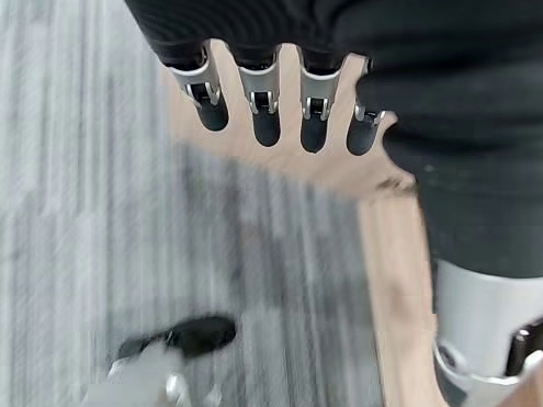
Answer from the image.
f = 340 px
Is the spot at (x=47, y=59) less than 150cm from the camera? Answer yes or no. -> Yes.
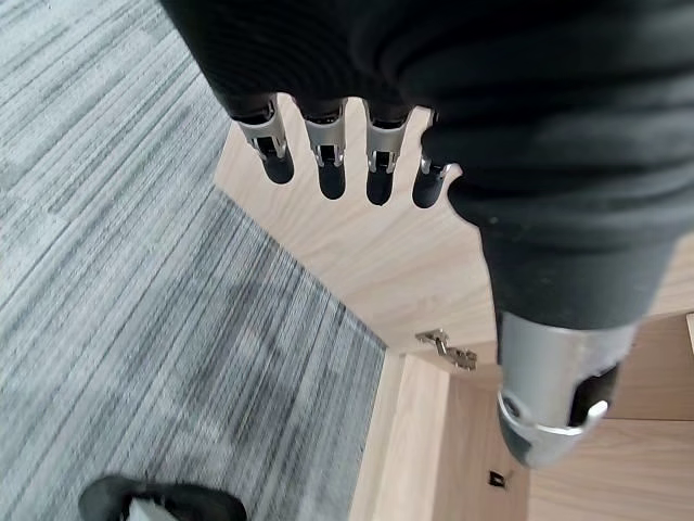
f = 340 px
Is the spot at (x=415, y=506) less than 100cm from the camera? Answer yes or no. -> Yes.
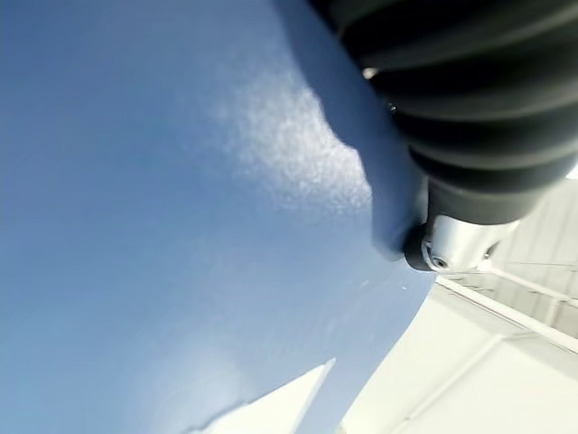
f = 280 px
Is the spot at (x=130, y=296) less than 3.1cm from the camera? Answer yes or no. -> No.
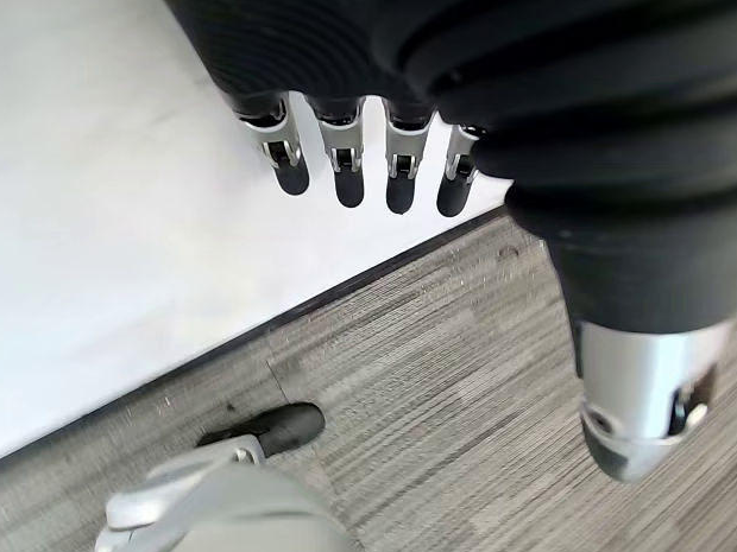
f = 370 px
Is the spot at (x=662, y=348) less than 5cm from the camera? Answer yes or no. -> No.
